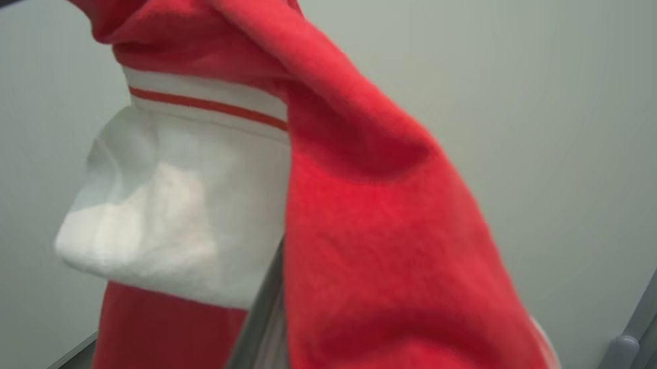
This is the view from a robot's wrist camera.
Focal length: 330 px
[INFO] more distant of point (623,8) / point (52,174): Point (52,174).
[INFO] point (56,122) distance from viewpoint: 48 centimetres.
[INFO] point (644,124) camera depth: 46 centimetres.
